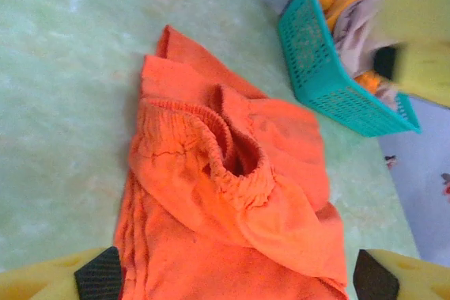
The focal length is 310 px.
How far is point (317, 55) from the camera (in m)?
0.503
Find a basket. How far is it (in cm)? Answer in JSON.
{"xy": [322, 84], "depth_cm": 49.8}
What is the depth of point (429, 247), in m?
0.699
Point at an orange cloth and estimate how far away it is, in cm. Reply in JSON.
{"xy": [228, 239], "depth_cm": 27.4}
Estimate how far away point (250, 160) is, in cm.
24.5
